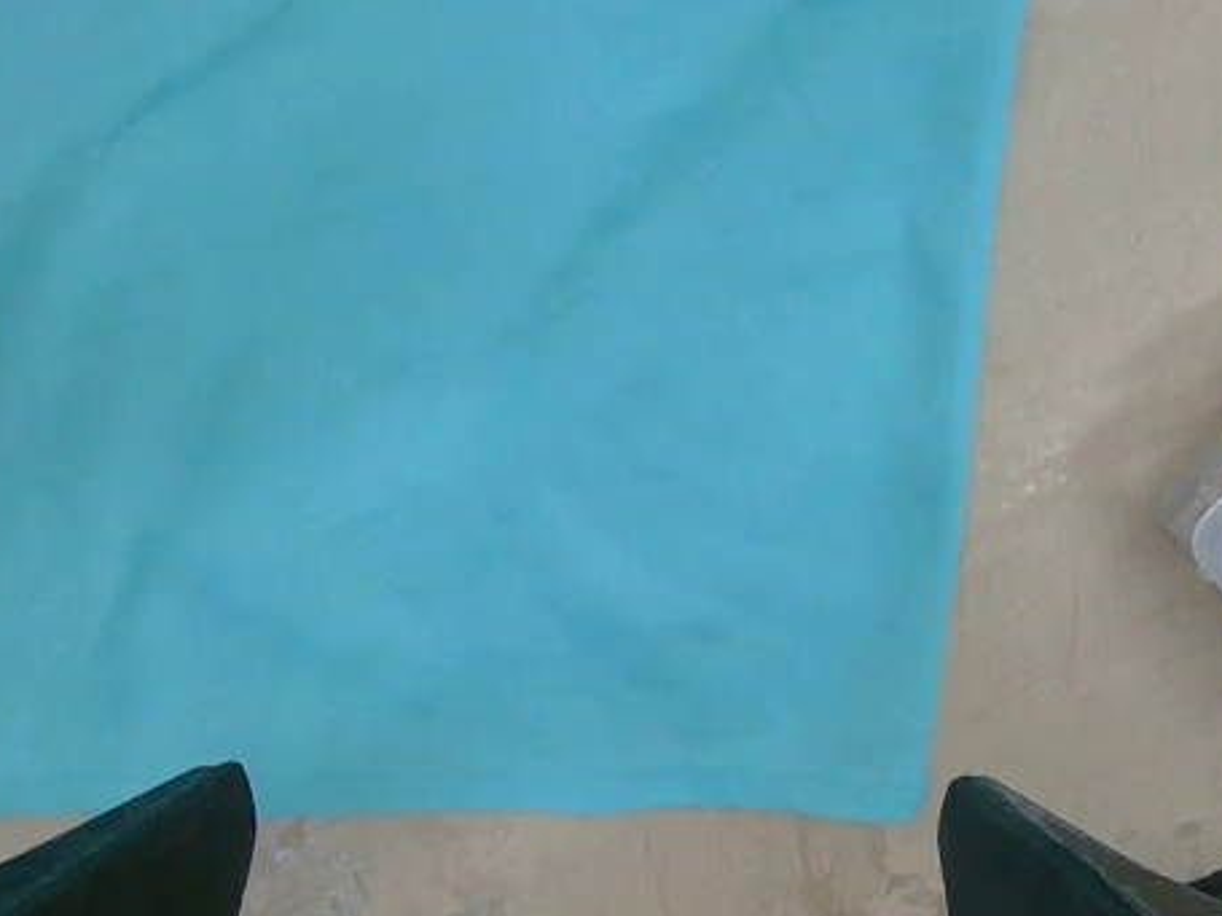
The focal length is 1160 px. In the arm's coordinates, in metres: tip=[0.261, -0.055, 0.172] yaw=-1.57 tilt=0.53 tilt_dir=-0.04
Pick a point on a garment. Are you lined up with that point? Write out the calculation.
Garment: pixel (221, 353)
Where the gripper would land: (604, 503)
Error right in the image ~ -0.094 m
Error up in the image ~ 0.039 m
Image right, in the arm's axes = (cos(yaw), sin(yaw)) = (cos(-1.57), sin(-1.57)) = (0.001, -1.000)
Image up, in the arm's axes = (-sin(yaw), cos(yaw)) = (1.000, 0.001)
Move = error right * image right + error up * image up = -0.094 * (0.001, -1.000) + 0.039 * (1.000, 0.001) = (0.039, 0.094) m
New position = tip + move = (0.261, -0.055) + (0.039, 0.094) = (0.300, 0.039) m
Distance to move = sqrt(0.039**2 + 0.094**2) = 0.102 m
Lined up (within 0.02 m)? 0.102 >= 0.02, so no
